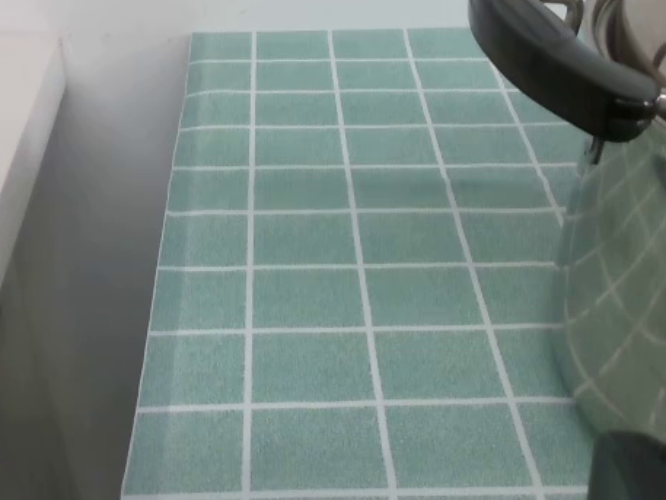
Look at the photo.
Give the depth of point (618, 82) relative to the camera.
19.2 cm
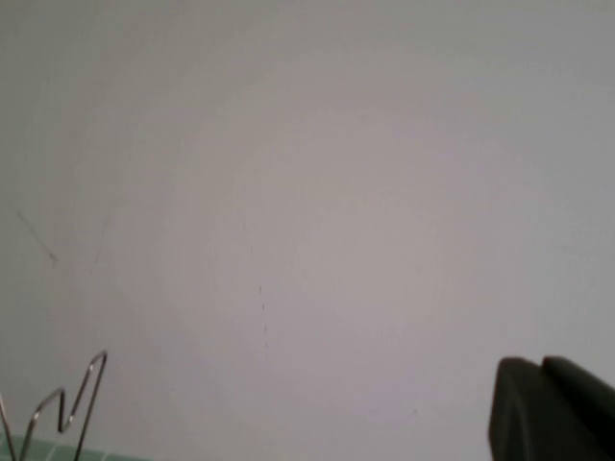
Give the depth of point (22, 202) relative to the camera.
49.8 cm
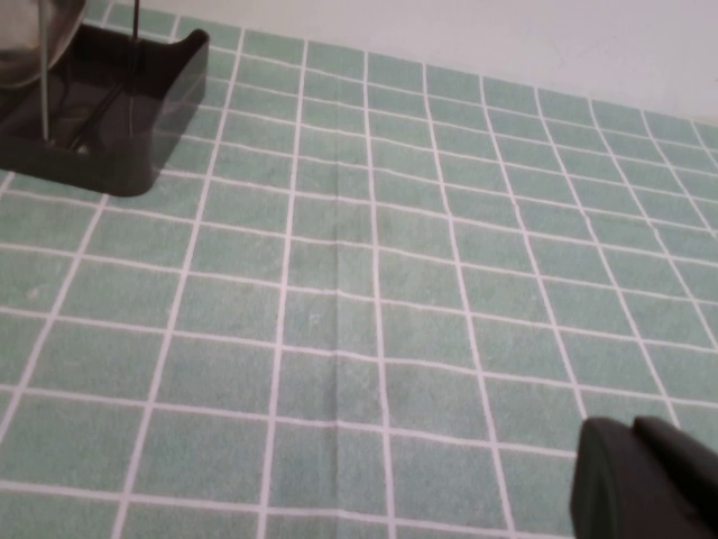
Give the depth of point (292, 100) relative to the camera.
48.5 cm
